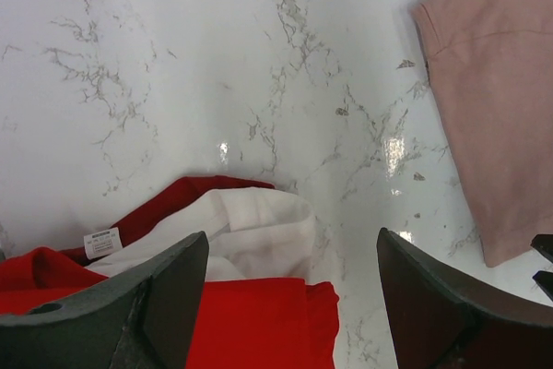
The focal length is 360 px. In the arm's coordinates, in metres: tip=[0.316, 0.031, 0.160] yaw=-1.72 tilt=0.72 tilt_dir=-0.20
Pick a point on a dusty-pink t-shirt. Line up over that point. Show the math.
Dusty-pink t-shirt: at (503, 32)
Where the gripper would land: (284, 193)
Offset right in the image ≈ 0.175 m
Offset up in the image ≈ 0.124 m
Image right, in the arm's axes = (cos(yaw), sin(yaw)) = (cos(-1.72), sin(-1.72)) = (-0.149, -0.989)
Image up, in the arm's axes = (-sin(yaw), cos(yaw)) = (0.989, -0.149)
Move = offset right × image right + offset up × image up = 0.175 × (-0.149, -0.989) + 0.124 × (0.989, -0.149) = (0.097, -0.192) m
Target = tip + move = (0.316, 0.031) + (0.097, -0.192) = (0.413, -0.161) m
Length of the move = √(0.097² + (-0.192)²) = 0.215 m
Already lined up (within 0.02 m)? 0.215 ≥ 0.02, so no
